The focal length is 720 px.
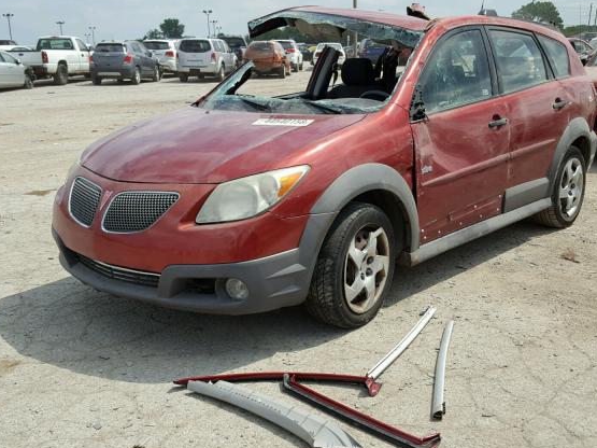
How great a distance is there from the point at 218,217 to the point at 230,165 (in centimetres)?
29

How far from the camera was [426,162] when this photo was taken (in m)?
4.25

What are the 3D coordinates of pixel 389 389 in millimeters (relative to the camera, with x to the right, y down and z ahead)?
(423, 764, 3341)

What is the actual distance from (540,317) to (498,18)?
234cm

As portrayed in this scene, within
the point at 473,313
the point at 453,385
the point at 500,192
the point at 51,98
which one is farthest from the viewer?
the point at 51,98

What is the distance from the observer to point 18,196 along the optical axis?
738 centimetres

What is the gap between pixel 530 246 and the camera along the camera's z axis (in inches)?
218

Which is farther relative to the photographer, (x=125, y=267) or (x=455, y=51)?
(x=455, y=51)

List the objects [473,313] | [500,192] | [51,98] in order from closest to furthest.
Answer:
[473,313]
[500,192]
[51,98]

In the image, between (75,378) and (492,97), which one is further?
(492,97)

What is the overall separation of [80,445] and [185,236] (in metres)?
1.03

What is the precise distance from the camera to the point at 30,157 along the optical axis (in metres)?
9.79

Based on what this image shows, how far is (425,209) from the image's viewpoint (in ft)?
14.1

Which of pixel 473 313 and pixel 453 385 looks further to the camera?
pixel 473 313

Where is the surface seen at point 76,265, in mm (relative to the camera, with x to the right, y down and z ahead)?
(-1217, 227, 4000)

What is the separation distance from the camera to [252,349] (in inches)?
149

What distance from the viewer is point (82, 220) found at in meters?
3.87

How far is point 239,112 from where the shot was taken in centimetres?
450

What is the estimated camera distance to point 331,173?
3.68 m

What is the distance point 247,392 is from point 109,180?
1378 millimetres

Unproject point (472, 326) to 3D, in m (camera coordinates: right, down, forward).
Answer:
(0.97, 0.57, 4.02)

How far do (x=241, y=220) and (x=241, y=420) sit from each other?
924 mm

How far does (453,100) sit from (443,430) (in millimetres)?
2278
